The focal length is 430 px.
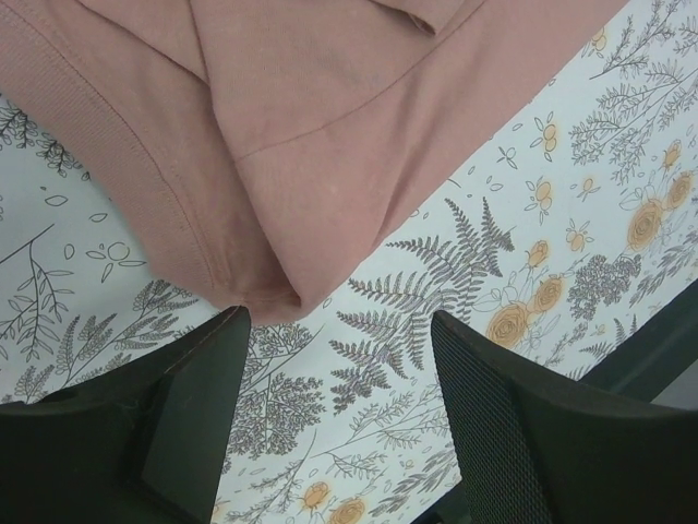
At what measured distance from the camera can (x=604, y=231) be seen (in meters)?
0.315

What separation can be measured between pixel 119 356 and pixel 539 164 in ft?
0.838

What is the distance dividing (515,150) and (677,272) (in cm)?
25.4

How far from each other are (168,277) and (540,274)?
0.244 m

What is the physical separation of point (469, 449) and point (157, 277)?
14.5 centimetres

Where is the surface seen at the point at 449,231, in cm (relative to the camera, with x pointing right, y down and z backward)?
(6.4, -2.0, -25.0)

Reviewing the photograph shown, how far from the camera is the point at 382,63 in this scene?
0.640 feet

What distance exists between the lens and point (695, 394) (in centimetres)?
50.2

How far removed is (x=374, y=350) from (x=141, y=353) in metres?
0.129

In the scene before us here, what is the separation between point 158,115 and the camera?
6.51 inches

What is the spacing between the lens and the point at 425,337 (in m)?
0.273

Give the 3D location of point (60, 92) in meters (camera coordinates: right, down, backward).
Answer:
(-0.098, -0.061, -0.148)

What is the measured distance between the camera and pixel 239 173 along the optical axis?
172 millimetres

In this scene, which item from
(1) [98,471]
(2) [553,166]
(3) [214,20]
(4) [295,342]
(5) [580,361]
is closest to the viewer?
(1) [98,471]

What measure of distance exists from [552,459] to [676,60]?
33.8cm

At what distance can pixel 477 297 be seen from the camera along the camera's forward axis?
0.918 ft

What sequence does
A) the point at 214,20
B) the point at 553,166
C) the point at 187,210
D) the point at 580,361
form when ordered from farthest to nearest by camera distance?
the point at 580,361 > the point at 553,166 > the point at 187,210 > the point at 214,20

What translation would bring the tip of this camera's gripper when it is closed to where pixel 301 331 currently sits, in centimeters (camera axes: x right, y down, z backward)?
(-2.0, 1.7, -8.1)

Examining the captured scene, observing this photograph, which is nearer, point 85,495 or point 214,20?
point 85,495

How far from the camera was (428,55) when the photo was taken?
202 mm

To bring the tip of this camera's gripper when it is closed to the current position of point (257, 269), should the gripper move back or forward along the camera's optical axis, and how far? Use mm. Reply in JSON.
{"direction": "forward", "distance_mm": 45}

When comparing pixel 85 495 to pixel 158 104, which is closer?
pixel 85 495

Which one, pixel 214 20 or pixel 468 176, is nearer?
pixel 214 20

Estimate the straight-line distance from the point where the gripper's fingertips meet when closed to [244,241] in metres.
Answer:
0.066

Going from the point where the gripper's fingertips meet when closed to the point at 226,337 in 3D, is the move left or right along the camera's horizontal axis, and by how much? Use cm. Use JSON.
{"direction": "left", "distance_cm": 3.2}

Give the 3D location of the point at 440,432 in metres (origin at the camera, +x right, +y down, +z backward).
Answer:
(0.073, 0.123, -0.314)

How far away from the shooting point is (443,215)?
24.4 cm
